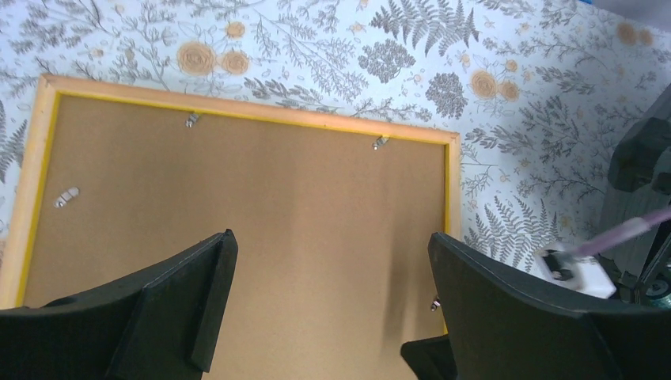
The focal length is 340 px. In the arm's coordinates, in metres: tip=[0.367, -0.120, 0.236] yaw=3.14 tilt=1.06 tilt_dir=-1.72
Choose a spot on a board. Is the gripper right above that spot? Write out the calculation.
Board: pixel (331, 206)
Where the gripper would land: (281, 244)
Offset right in the picture: about 0.054 m
Offset up in the picture: about 0.042 m
Picture right, in the arm's axes = (cos(yaw), sin(yaw)) = (cos(3.14), sin(3.14)) = (-1.000, 0.002)
Picture up, in the arm's axes = (-sin(yaw), cos(yaw)) = (-0.002, -1.000)
Move = offset right * picture right + offset up * picture up = 0.054 * (-1.000, 0.002) + 0.042 * (-0.002, -1.000) = (-0.054, -0.042) m
Target = tip + move = (0.367, -0.120) + (-0.054, -0.042) = (0.313, -0.162) m
Distance to move = sqrt((-0.054)^2 + (-0.042)^2) = 0.068 m
Lined up (within 0.02 m)? 0.068 >= 0.02, so no
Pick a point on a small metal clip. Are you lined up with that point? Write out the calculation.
Small metal clip: pixel (70, 193)
Where the gripper would land: (281, 244)
Offset right in the picture: about -0.199 m
Offset up in the picture: about 0.046 m
Picture right, in the arm's axes = (cos(yaw), sin(yaw)) = (cos(3.14), sin(3.14)) = (-1.000, 0.002)
Picture up, in the arm's axes = (-sin(yaw), cos(yaw)) = (-0.002, -1.000)
Move = offset right * picture right + offset up * picture up = -0.199 * (-1.000, 0.002) + 0.046 * (-0.002, -1.000) = (0.199, -0.046) m
Target = tip + move = (0.367, -0.120) + (0.199, -0.046) = (0.566, -0.166) m
Distance to move = sqrt(0.199^2 + (-0.046)^2) = 0.204 m
Lined up (within 0.02 m)? 0.204 >= 0.02, so no
